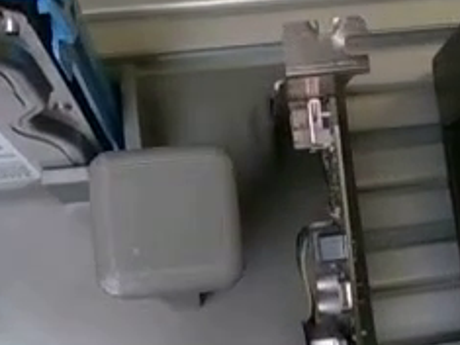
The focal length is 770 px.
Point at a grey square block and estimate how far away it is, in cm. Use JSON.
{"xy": [163, 202], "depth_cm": 14.9}
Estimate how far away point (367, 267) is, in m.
0.30
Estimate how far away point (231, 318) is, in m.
0.29
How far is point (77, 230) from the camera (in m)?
0.28
